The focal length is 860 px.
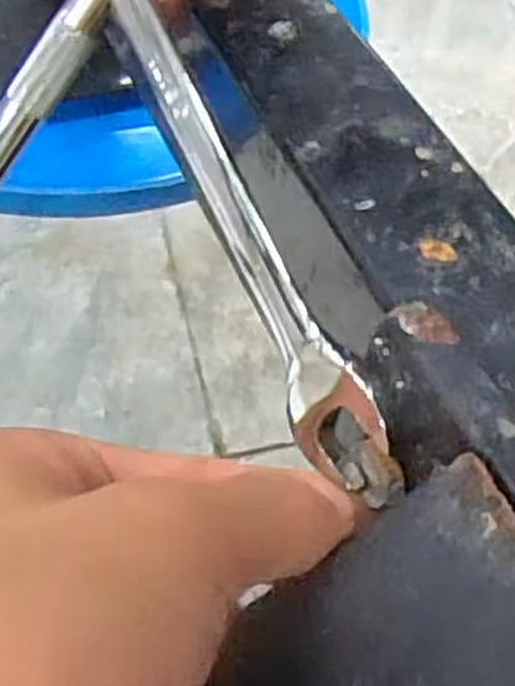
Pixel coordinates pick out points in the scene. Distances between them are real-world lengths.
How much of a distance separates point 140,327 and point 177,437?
105mm

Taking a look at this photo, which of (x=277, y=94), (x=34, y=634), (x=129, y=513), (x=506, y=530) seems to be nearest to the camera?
(x=34, y=634)

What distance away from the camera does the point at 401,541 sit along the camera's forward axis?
0.507ft

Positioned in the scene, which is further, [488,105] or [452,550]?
[488,105]

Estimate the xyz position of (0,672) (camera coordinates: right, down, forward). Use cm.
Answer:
(-2.8, 3.5, 9.5)

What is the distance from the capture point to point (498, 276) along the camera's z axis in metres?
0.18

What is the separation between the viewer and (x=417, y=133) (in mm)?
201

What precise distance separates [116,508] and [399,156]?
11.1 centimetres

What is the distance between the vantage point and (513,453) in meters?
0.15

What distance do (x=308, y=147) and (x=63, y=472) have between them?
0.305 ft

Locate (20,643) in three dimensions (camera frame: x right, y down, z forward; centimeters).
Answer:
(-2.7, 3.3, 9.9)

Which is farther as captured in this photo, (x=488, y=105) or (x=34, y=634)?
(x=488, y=105)

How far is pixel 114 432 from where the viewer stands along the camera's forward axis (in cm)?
64.3

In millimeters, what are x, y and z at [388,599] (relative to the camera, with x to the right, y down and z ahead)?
(22, 43, 153)

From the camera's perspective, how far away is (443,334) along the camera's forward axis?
0.543 feet

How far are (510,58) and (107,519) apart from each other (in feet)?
2.90

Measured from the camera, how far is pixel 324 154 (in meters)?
0.19

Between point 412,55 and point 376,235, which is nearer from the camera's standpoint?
point 376,235

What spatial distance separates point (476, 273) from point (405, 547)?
0.192ft

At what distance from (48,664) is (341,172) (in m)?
0.13

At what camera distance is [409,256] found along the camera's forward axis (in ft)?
0.59

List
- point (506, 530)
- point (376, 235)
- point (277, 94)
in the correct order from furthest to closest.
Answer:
1. point (277, 94)
2. point (376, 235)
3. point (506, 530)

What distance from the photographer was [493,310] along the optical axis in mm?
174
